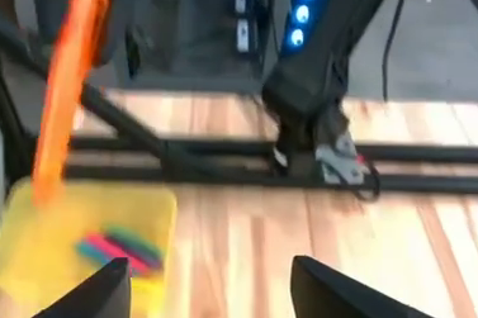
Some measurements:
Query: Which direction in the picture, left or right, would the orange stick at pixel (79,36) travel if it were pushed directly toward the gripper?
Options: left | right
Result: right
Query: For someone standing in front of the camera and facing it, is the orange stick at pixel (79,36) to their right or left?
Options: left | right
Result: right
